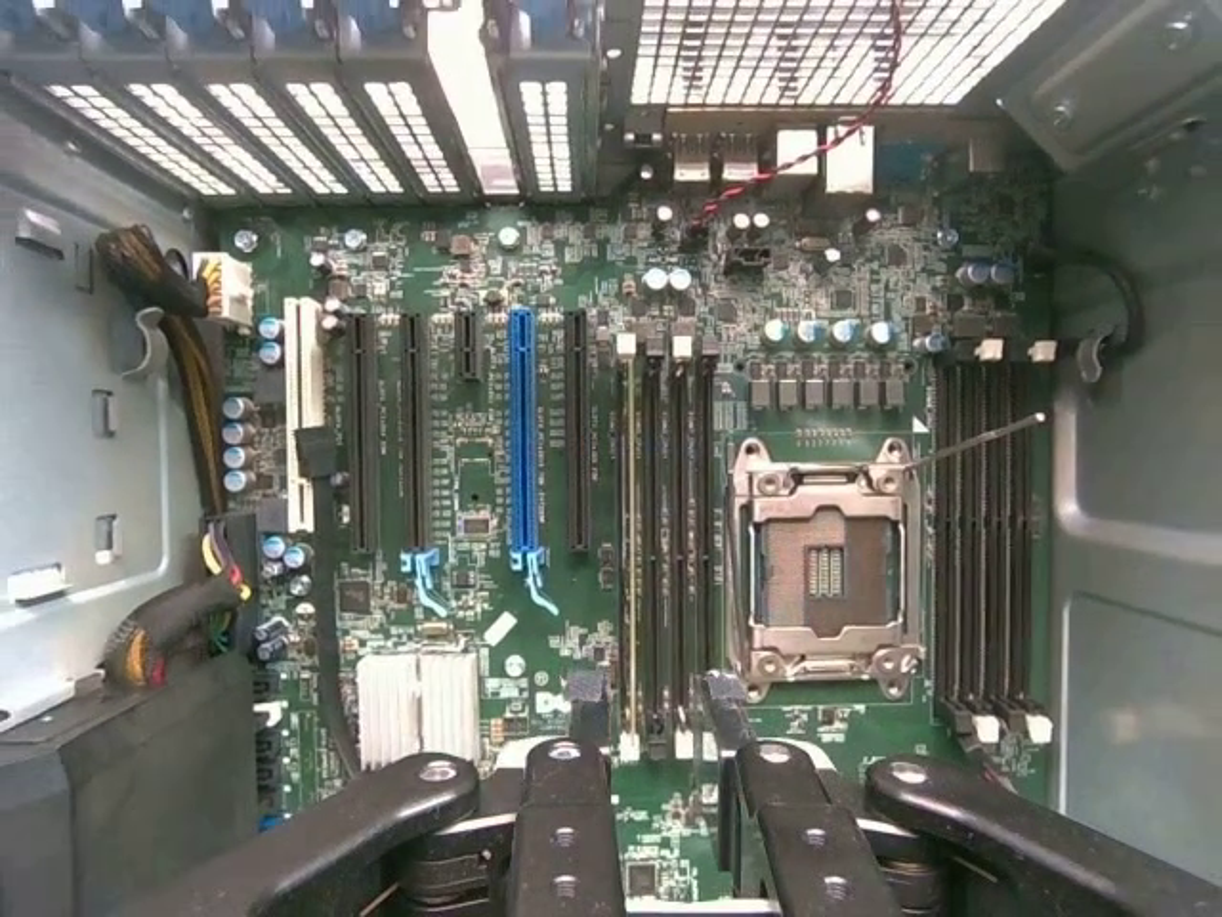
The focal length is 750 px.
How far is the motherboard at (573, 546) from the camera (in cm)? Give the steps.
True size: about 30.6 cm
Endpoints: (262, 573), (1048, 506)
Apparent size = sqrt((1048 - 262)^2 + (573 - 506)^2) = 789 px
Distance from the camera = focal length * true size / apparent size = 750 * 30.6 / 789 = 29.1 cm
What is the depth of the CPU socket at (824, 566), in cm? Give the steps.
True size: about 8.3 cm
Endpoints: (823, 678), (826, 464)
Apparent size = sqrt((826 - 823)^2 + (678 - 464)^2) = 214 px
Distance from the camera = focal length * true size / apparent size = 750 * 8.3 / 214 = 29.1 cm
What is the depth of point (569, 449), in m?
0.288
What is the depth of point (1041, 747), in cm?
30.1
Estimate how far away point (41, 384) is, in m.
0.204
